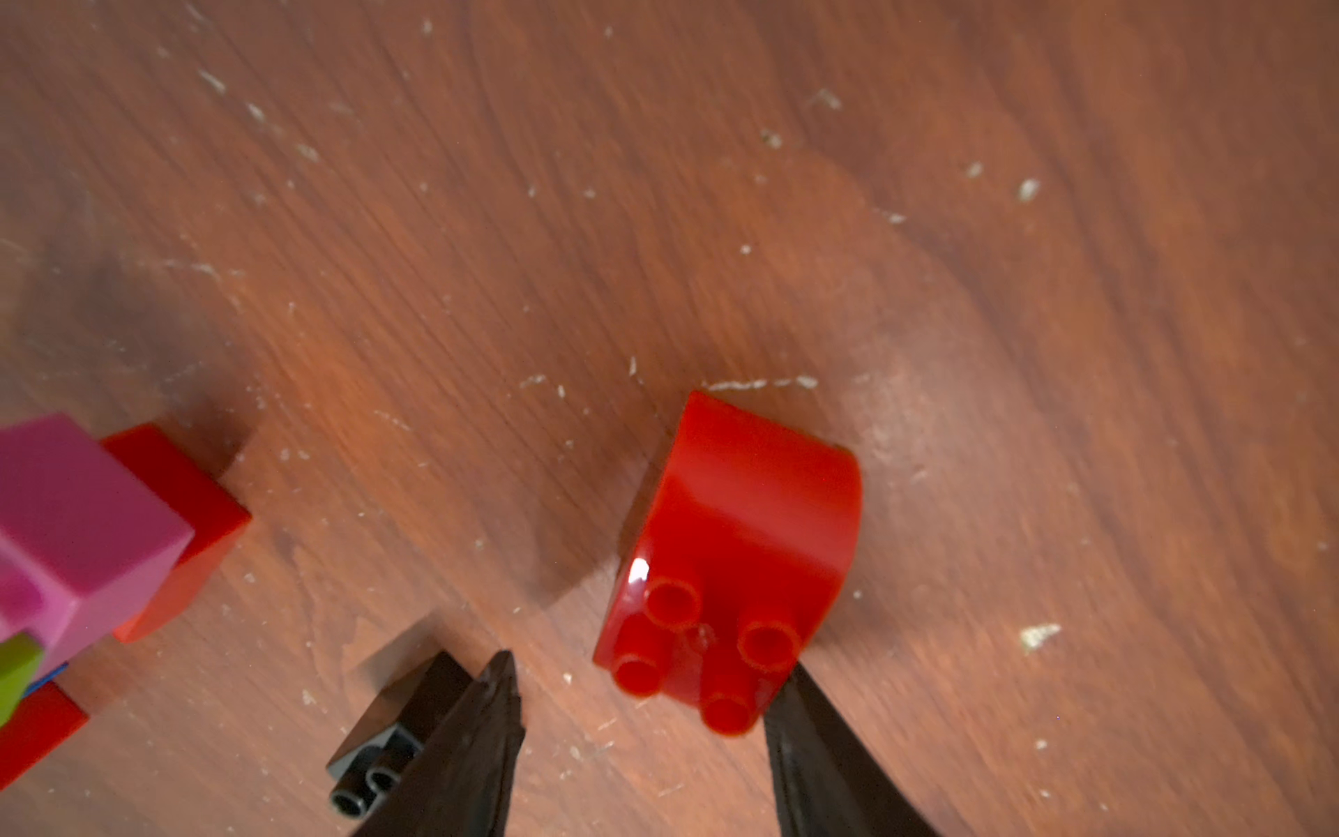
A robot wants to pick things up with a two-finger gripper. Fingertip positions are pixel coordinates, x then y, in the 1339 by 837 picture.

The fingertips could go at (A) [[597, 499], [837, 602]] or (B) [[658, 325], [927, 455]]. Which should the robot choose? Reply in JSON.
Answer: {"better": "A", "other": "slips"}

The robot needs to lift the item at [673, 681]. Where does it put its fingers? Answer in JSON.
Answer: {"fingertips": [[587, 492], [851, 603]]}

